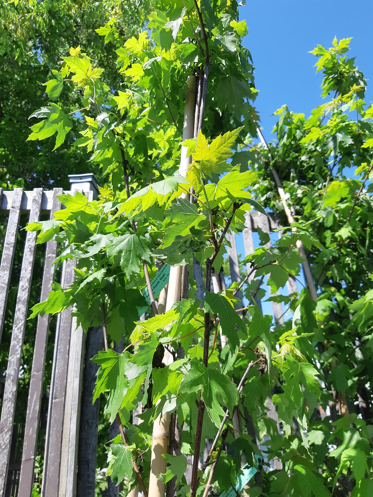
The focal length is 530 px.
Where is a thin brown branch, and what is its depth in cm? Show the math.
Position in the image: (135, 229)
Edge pixels: (114, 135), (155, 314)
Span in the image = sqrt((155 - 114)**2 + (314 - 135)**2) = 184 px
True span ~ 41.8 cm
Depth = focal length * true span / span in the image = 530 * 41.8 / 184 = 120.4 cm
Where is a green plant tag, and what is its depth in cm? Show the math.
Position in the image: (156, 285)
Edge pixels: (139, 315), (169, 265)
Span in the image = sqrt((169 - 139)**2 + (315 - 265)**2) = 58 px
True span ~ 14.4 cm
Depth = focal length * true span / span in the image = 530 * 14.4 / 58 = 131.6 cm
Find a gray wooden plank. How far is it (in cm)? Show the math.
Position in the image: (267, 245)
Edge pixels: (261, 213), (280, 324)
Span in the image = sqrt((280 - 261)**2 + (324 - 213)**2) = 113 px
True span ~ 49.0 cm
Depth = focal length * true span / span in the image = 530 * 49.0 / 113 = 229.8 cm
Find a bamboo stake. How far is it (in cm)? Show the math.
Position in the image: (291, 220)
Edge pixels: (258, 128), (316, 299)
Span in the image = sqrt((316 - 258)**2 + (299 - 128)**2) = 181 px
True span ~ 75.1 cm
Depth = focal length * true span / span in the image = 530 * 75.1 / 181 = 219.9 cm
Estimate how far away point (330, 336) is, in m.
1.986
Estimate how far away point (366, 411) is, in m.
2.025
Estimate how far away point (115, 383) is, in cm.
105.6
